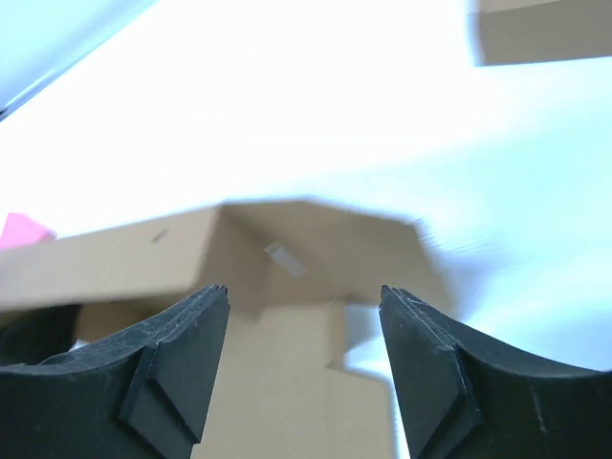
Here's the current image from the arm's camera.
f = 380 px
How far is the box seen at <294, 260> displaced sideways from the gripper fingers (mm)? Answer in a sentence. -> To line the gripper up with the box seen at <294, 260>, it needs to move 4 millimetres to the left.
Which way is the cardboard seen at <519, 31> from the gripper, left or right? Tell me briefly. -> The cardboard seen at <519, 31> lies to the gripper's right.
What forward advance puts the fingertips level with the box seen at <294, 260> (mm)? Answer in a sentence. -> Moving straight along its axis, the tool tip reaches the level of the box seen at <294, 260> after 80 millimetres.
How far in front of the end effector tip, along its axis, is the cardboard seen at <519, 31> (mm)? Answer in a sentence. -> The forward distance from the fingertips along the approach axis to the cardboard seen at <519, 31> is 223 millimetres.
